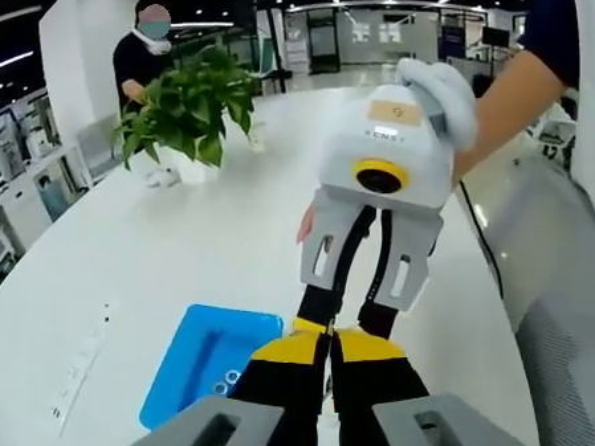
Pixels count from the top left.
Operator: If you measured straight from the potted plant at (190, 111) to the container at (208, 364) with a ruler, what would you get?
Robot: Just about 47.4 centimetres.
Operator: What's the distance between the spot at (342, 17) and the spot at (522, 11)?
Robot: About 423.3 centimetres apart.
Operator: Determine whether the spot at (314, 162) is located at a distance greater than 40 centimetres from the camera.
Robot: yes
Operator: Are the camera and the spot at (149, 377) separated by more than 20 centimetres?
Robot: yes
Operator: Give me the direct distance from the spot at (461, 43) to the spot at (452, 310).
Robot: Best guess: 649.0 centimetres.
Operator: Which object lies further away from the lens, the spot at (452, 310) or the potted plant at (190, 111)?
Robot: My answer is the potted plant at (190, 111).
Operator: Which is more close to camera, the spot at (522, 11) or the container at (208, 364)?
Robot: I'd say the container at (208, 364).
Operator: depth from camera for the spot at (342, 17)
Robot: About 477.0 centimetres from the camera.
